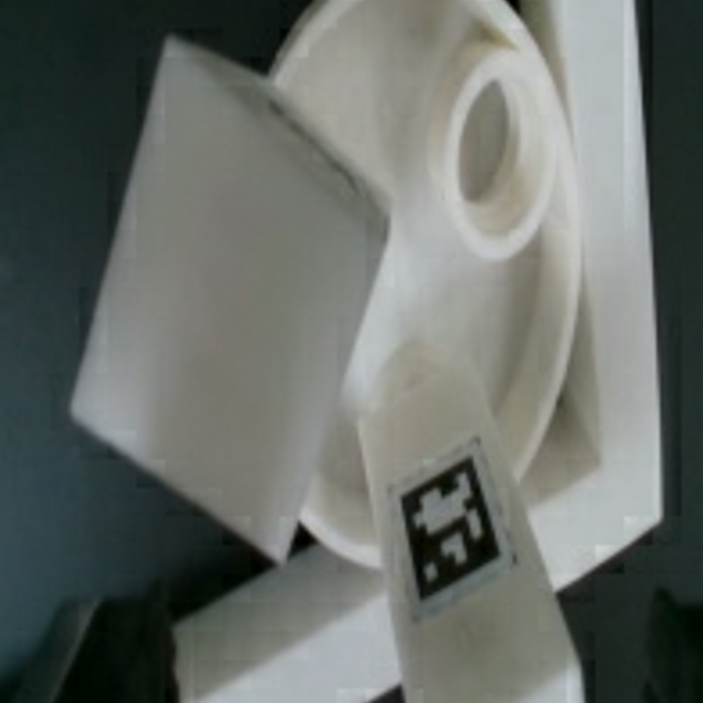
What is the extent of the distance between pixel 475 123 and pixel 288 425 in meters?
0.110

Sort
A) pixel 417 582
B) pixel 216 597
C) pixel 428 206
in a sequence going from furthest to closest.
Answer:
pixel 216 597, pixel 428 206, pixel 417 582

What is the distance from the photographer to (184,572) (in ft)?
0.661

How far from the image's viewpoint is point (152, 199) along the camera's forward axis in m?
0.081

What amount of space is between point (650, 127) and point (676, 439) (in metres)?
0.071

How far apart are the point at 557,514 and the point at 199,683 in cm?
11.8

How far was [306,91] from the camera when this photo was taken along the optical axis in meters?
0.162

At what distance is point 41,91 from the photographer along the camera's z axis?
6.57 inches

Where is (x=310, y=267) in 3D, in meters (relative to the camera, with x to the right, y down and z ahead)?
(-0.006, -0.007, 0.086)

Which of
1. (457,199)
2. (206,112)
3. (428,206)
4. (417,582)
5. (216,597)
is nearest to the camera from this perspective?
(206,112)

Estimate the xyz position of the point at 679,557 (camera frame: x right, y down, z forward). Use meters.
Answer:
(0.134, 0.047, 0.228)

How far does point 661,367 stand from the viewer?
0.209 m

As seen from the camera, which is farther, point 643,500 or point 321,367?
point 643,500

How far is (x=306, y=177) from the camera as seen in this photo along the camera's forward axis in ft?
0.273

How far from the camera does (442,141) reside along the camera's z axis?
0.158 metres

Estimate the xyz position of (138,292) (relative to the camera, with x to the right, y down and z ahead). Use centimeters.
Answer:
(-3.1, -0.5, 8.3)

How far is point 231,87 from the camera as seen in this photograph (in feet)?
0.267

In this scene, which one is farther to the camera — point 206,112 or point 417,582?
point 417,582

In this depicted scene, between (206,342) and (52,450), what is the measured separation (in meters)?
0.128

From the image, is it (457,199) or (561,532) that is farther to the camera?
(561,532)

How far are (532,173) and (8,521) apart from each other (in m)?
0.178

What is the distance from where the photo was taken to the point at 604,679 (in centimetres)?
23.5

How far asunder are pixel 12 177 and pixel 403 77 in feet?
0.382
